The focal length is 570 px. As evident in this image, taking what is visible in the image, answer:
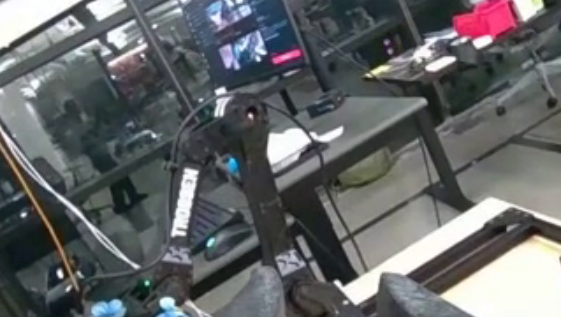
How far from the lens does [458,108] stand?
4111mm

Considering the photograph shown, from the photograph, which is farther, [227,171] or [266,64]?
[266,64]

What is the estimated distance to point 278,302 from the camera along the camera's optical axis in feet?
0.295

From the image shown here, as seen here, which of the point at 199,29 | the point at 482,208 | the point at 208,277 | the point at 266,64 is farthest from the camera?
the point at 199,29

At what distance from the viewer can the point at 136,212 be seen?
3.697 meters

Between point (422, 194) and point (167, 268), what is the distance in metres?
2.722

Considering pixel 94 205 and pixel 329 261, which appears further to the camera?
pixel 94 205

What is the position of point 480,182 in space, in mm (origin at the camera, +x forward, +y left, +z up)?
(3190, -1129, -136)

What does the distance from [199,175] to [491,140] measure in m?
3.199

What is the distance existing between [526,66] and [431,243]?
359.9 centimetres

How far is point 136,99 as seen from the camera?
144.33 inches

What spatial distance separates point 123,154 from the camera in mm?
3661

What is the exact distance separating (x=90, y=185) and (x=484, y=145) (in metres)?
2.518

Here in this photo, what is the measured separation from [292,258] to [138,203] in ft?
9.884

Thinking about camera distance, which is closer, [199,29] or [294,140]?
[294,140]

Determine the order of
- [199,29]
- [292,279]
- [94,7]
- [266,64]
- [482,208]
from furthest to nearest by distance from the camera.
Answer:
[94,7]
[199,29]
[266,64]
[482,208]
[292,279]

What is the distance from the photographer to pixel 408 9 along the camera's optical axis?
3.924 m

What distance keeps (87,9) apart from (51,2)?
0.208m

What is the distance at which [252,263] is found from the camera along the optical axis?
49.93 inches

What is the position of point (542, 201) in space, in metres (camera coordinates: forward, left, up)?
(2.681, -1.247, -0.206)

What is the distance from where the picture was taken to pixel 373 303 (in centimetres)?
91.7

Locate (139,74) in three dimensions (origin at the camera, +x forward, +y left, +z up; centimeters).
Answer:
(366.2, 89.3, 52.7)

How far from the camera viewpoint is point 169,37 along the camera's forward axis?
3659 millimetres
